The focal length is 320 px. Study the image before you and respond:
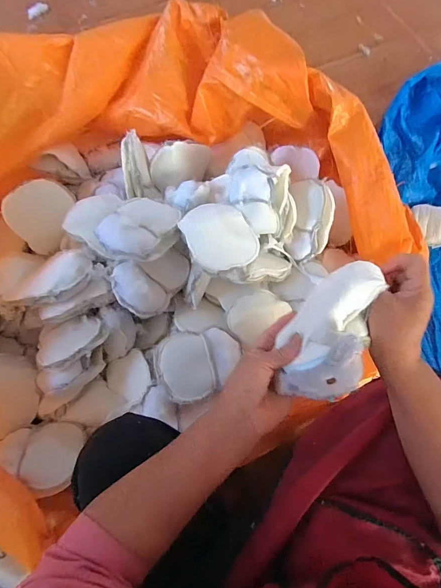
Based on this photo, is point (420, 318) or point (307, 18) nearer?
point (420, 318)

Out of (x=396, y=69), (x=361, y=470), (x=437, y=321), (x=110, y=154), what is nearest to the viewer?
(x=361, y=470)

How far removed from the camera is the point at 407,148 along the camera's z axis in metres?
1.026

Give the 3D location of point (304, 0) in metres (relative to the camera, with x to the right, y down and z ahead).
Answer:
(0.328, -1.090, 1.361)

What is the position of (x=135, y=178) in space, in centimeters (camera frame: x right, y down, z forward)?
(-18.6, -25.0, 80.0)

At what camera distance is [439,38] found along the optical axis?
4.178 feet

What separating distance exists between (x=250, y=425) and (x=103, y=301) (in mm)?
475

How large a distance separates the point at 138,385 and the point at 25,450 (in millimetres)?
246

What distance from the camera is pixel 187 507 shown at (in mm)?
317

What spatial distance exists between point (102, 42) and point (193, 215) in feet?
1.667

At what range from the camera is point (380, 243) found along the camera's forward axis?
69.5 cm

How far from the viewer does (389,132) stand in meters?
1.053

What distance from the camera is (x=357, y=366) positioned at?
0.310m

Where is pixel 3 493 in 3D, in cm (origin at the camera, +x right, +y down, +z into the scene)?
(-36.0, 33.9, 54.1)

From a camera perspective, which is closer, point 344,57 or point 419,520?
point 419,520

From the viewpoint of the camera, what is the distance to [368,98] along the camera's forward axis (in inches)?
48.38

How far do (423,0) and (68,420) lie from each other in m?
1.846

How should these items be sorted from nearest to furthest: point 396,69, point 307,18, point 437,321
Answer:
point 437,321, point 396,69, point 307,18

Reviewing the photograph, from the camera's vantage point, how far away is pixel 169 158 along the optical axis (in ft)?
2.709

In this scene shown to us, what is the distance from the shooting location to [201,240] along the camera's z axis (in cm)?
66.6

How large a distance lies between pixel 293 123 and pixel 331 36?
759 mm

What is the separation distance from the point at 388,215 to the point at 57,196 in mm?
756

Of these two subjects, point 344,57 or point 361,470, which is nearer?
point 361,470
